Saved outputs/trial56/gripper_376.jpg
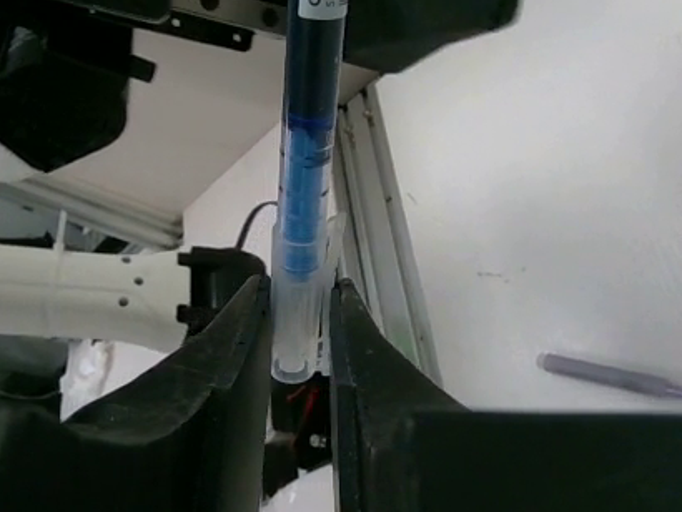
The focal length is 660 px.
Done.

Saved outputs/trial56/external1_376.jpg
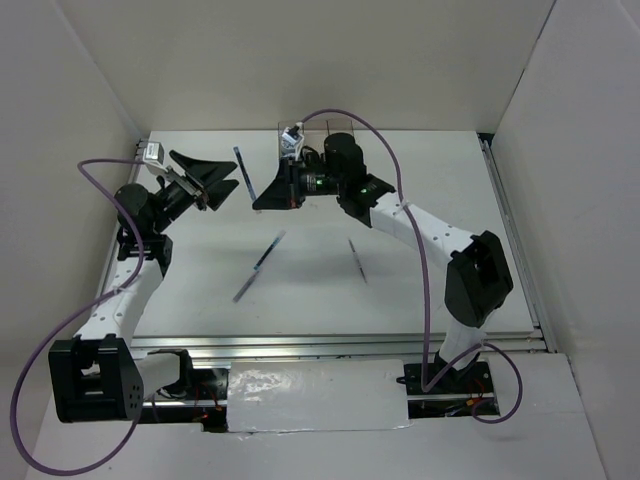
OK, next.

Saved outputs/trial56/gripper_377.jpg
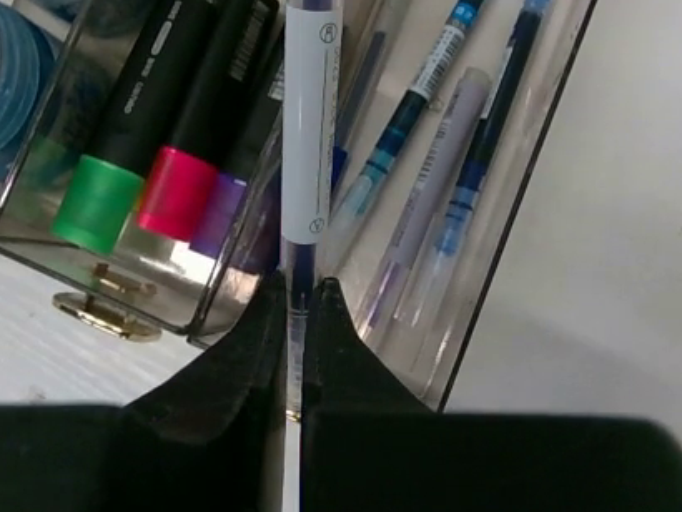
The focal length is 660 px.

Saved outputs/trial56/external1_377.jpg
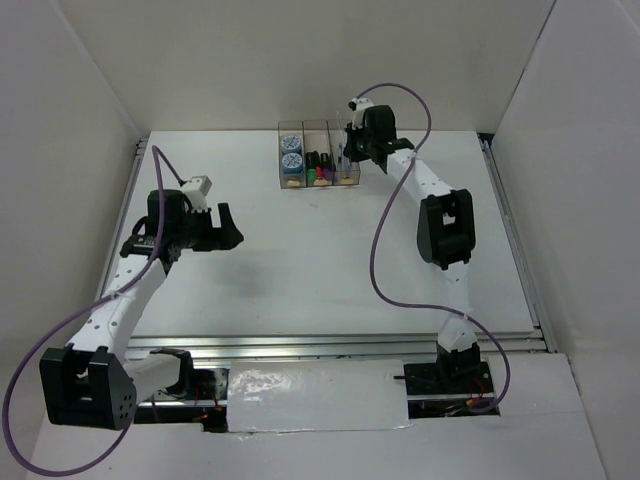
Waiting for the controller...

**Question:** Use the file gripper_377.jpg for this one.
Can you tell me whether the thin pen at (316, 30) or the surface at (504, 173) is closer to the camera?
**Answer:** Pretty sure it's the thin pen at (316, 30).

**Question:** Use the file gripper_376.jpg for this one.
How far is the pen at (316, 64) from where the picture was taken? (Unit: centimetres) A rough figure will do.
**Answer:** I'd estimate 11 centimetres.

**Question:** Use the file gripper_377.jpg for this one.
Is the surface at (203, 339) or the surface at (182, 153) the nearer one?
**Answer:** the surface at (203, 339)

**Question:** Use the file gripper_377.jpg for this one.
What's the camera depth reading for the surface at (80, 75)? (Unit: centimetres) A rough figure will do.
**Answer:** It's 23 centimetres away.

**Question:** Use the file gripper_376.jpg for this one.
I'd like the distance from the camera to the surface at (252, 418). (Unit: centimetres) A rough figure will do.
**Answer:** It's about 10 centimetres away.

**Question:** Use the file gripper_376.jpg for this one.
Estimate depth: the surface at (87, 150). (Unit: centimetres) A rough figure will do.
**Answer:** I'd estimate 30 centimetres.

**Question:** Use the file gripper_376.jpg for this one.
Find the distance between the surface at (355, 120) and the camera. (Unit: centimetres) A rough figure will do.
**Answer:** The surface at (355, 120) sits about 67 centimetres away.

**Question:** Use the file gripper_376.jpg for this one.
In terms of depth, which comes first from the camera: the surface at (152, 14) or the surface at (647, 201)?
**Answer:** The surface at (152, 14) is in front.

